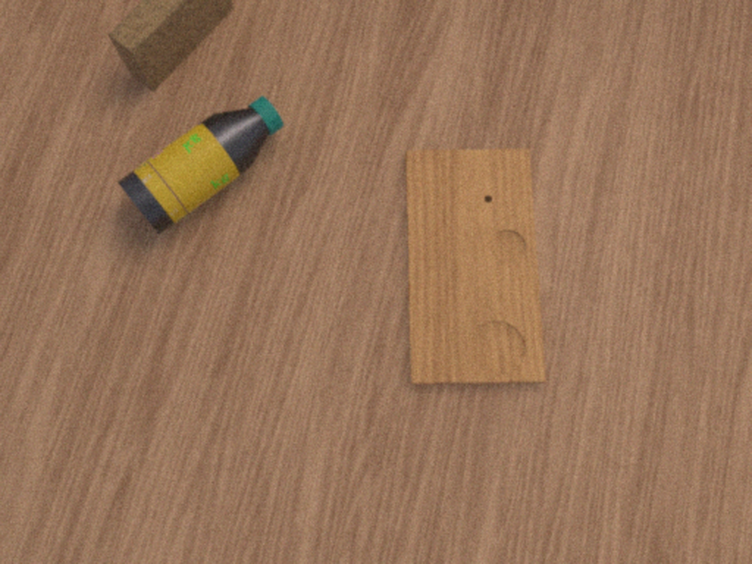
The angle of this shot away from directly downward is 16 deg.
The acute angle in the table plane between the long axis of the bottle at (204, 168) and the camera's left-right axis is 40 deg.
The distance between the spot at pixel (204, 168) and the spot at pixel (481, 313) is 24 centimeters.
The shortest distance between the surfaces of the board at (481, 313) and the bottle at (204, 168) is 10 centimeters.
